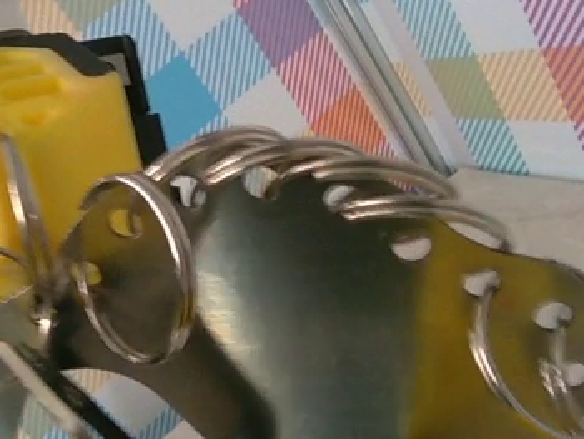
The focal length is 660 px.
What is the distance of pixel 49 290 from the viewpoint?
84 mm

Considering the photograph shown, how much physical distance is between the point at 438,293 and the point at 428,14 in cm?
72.4

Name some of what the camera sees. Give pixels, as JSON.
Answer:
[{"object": "keyring", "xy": [188, 270]}]

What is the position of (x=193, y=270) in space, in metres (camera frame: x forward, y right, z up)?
(0.081, -0.012, -0.006)

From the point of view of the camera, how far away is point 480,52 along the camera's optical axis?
0.737 metres

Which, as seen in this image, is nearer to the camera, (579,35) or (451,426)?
(451,426)

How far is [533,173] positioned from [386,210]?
77.9 cm

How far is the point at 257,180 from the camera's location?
0.081m

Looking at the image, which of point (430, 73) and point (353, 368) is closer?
point (353, 368)

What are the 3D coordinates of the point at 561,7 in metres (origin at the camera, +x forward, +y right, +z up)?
(0.617, 0.237, 0.188)

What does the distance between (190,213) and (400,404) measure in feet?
0.121

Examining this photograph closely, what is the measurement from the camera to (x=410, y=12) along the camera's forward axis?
77.9 centimetres

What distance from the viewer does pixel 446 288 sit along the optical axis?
8.6 cm

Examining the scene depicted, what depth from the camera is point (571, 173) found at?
760 mm

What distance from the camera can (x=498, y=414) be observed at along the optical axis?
9.0 cm

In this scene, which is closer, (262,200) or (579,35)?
(262,200)

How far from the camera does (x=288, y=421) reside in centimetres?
8.7
